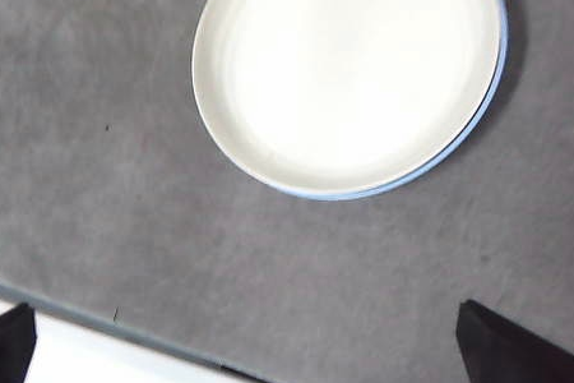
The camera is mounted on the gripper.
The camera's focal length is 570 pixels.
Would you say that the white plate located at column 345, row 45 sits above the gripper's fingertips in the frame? Yes.
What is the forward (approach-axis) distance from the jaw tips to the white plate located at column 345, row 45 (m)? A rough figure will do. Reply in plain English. Approximately 0.31 metres.
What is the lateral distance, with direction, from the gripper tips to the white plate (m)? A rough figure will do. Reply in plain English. That's 0.07 metres right.
